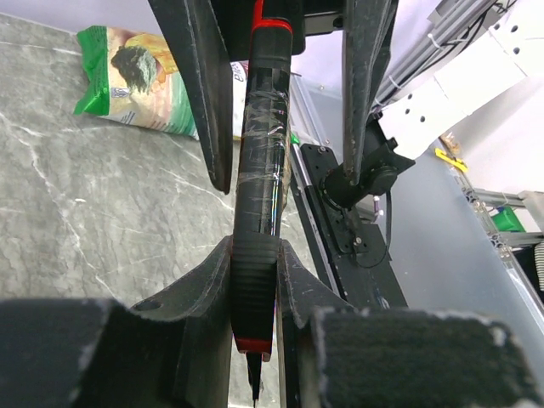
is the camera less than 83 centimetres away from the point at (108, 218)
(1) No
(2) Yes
2
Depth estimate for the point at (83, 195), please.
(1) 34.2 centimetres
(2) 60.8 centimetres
1
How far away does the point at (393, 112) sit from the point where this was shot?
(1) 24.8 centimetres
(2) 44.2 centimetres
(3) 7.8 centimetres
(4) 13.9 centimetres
2
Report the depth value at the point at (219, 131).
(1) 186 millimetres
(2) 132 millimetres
2
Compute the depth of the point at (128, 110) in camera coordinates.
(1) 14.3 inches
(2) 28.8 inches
1
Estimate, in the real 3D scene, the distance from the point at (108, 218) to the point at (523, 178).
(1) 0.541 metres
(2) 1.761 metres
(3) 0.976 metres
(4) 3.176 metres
3
